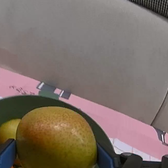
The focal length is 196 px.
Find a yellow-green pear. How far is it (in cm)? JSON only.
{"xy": [57, 146], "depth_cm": 11.6}
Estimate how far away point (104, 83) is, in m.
0.48
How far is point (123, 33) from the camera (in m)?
0.45
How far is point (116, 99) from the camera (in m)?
0.48
